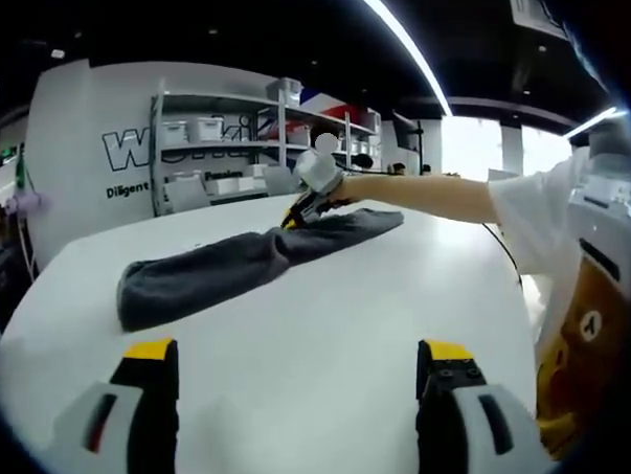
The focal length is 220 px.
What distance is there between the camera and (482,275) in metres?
0.295

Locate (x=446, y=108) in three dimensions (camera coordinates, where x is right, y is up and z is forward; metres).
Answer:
(3.228, 3.190, 4.076)

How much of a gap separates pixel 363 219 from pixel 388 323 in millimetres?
399

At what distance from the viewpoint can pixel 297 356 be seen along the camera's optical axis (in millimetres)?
172

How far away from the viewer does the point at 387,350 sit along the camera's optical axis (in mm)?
174

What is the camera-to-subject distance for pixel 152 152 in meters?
1.874

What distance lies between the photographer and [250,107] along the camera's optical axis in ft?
8.219

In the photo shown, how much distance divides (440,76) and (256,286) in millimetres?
5389

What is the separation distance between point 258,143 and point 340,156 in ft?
7.262

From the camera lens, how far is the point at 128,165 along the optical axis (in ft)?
5.546

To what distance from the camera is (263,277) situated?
29.8 centimetres

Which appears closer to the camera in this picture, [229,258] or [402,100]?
[229,258]

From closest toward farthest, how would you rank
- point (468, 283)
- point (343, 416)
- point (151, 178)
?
point (343, 416)
point (468, 283)
point (151, 178)

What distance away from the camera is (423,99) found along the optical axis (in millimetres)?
4752

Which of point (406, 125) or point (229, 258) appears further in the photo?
point (406, 125)

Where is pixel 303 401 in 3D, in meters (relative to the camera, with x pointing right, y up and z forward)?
(-0.008, -0.117, 0.126)

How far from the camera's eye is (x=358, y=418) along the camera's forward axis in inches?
4.34

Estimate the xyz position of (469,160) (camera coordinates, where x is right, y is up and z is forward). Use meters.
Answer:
(4.481, 2.255, 5.037)

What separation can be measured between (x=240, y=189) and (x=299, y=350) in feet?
7.958

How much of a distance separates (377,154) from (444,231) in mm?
5451

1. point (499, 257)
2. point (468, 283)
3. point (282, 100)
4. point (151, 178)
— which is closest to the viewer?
point (468, 283)

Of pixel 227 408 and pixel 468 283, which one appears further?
pixel 468 283

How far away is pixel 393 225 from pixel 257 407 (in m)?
0.554
